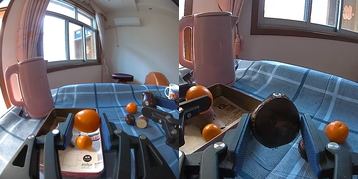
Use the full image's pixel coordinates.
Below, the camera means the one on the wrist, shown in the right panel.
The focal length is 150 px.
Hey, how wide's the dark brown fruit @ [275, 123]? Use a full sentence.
A gripper closing on the dark brown fruit @ [275, 123] needs an opening of about 0.041m.
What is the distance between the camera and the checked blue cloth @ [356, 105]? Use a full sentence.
From where the picture was taken, the checked blue cloth @ [356, 105] is about 0.341m away.
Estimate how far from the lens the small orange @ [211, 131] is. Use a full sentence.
The camera is separated from the small orange @ [211, 131] by 0.212m.
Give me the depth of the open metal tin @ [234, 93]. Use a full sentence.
From where the picture was taken, the open metal tin @ [234, 93] is about 0.332m away.
